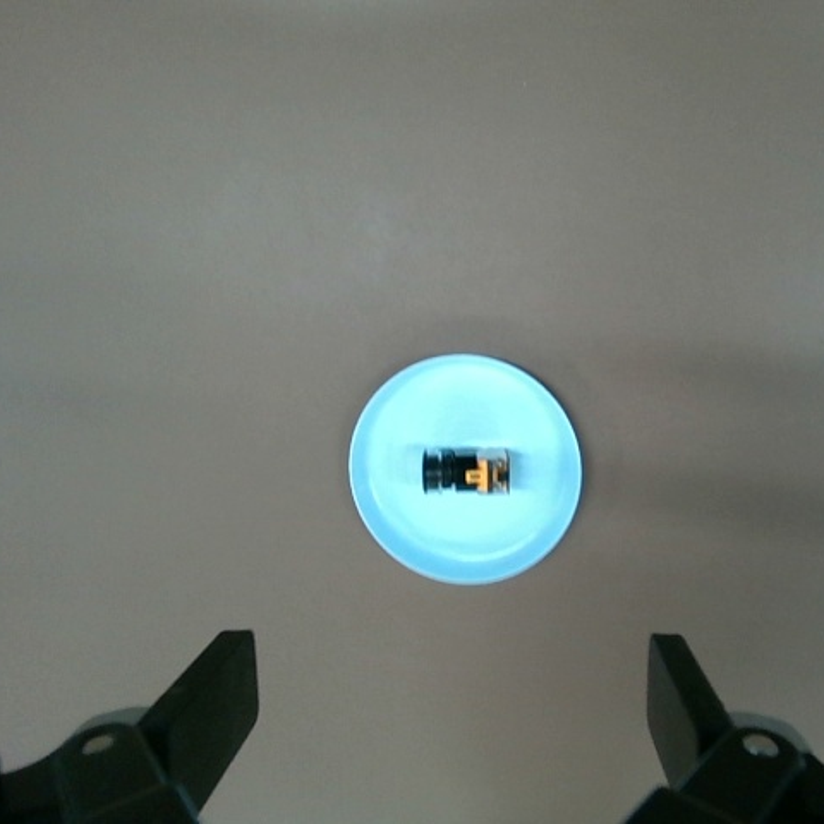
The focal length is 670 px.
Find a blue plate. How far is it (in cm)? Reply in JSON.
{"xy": [448, 402], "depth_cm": 53.0}
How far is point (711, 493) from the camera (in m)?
0.527
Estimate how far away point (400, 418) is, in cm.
53.6
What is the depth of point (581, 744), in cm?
57.6
